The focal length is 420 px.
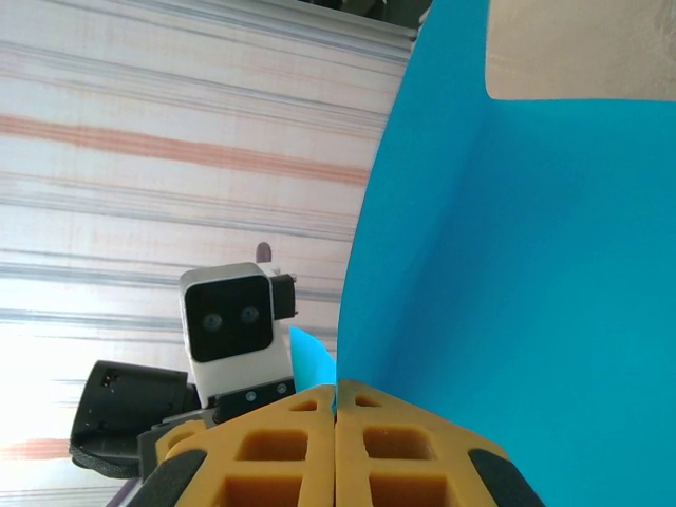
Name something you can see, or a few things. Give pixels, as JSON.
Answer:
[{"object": "paper", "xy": [507, 264]}]

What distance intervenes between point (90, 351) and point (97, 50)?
47.8cm

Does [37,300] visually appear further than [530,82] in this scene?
Yes

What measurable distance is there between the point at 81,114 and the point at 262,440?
72.3 cm

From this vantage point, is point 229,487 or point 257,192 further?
point 257,192

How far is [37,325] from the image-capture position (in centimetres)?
66.0

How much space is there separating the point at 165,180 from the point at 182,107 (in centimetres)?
12.0

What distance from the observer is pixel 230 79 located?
2.224ft

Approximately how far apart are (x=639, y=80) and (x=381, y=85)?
50.0 cm

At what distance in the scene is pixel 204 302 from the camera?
0.193 m

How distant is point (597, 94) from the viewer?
31.6 centimetres

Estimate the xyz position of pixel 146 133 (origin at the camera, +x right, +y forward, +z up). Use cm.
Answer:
(-30.2, 66.1, 18.8)

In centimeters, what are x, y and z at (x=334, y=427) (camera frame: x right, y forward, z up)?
(0.0, 7.0, -3.0)

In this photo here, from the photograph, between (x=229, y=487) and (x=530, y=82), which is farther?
(x=530, y=82)

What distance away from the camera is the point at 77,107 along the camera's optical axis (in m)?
0.634

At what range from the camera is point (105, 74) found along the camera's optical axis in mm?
637

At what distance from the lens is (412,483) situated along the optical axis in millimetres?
59

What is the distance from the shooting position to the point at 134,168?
664 millimetres
